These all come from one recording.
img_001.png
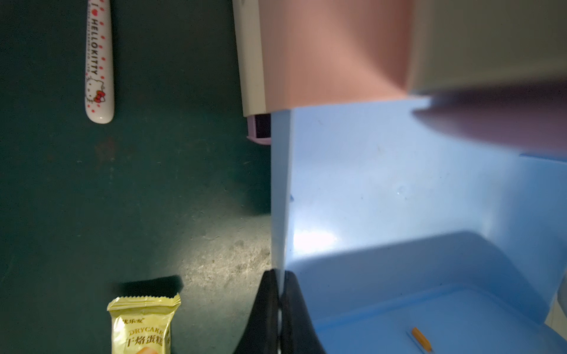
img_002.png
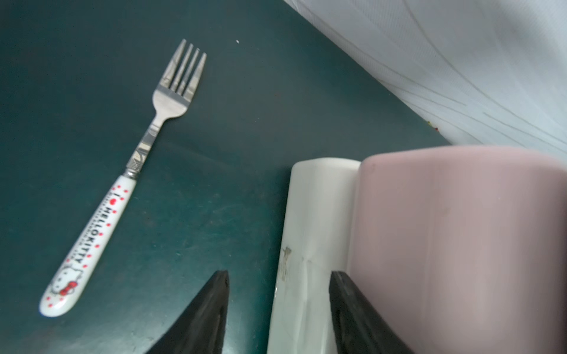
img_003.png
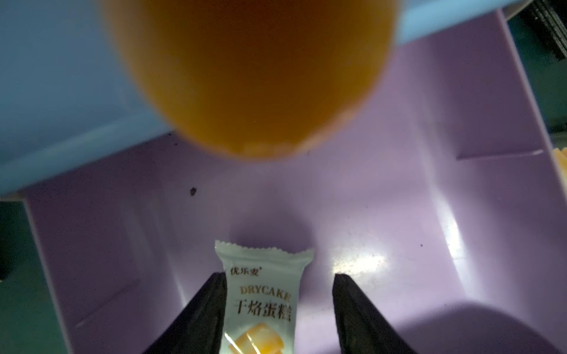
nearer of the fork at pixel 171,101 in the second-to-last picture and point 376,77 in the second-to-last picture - the fork at pixel 171,101 in the second-to-last picture
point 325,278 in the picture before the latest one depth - 12.4 centimeters
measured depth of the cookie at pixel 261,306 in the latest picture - 11.2 centimeters
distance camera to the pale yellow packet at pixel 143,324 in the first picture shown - 16.8 centimeters
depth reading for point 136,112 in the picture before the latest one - 14.5 centimeters
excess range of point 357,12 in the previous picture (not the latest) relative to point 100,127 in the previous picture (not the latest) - 6.6 centimeters
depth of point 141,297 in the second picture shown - 13.9 centimeters
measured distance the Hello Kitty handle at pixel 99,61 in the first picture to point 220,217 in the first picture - 14.0 centimeters
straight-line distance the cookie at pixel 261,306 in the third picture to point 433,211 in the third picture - 11.2 centimeters
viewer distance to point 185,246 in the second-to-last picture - 15.3 centimeters
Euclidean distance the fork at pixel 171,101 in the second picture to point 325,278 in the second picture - 16.4 centimeters
